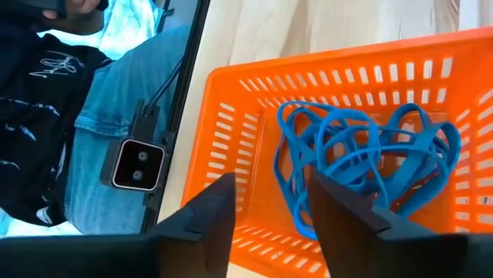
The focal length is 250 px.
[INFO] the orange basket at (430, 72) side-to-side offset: 75 mm right.
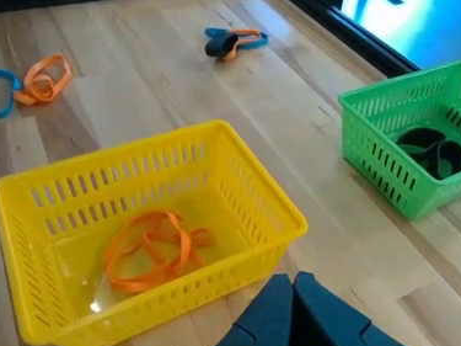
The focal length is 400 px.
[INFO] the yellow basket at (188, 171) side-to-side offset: 61 mm left.
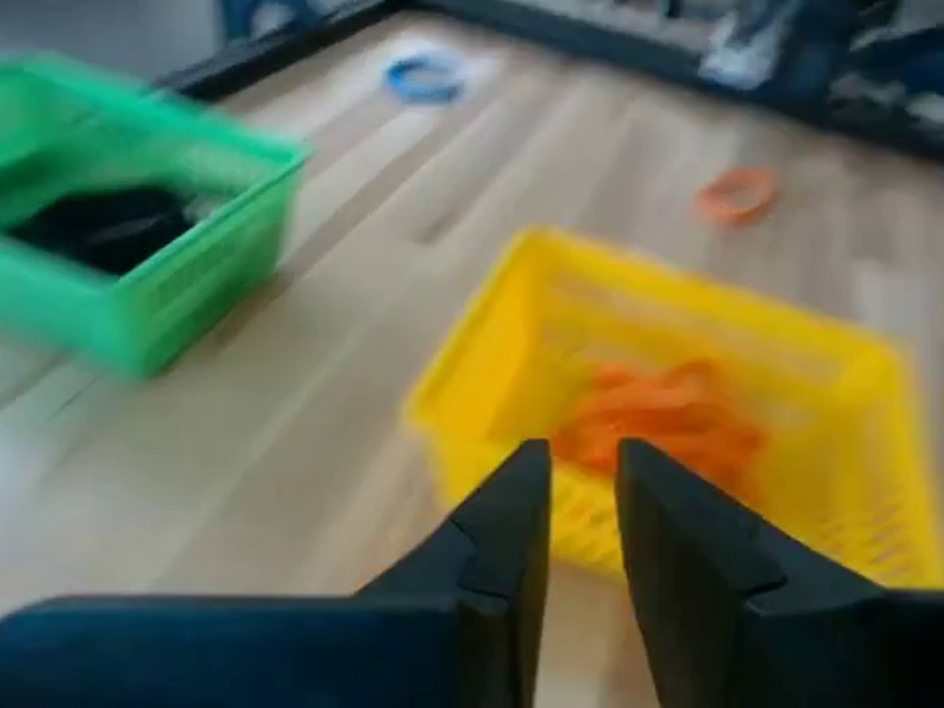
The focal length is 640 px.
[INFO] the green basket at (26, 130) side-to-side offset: 243 mm left.
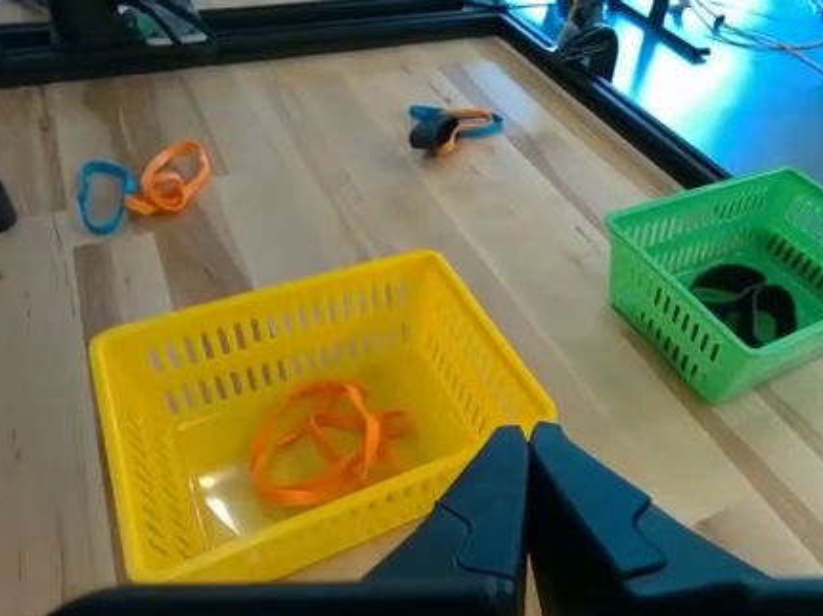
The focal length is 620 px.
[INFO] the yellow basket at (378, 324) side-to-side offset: 58 mm left.
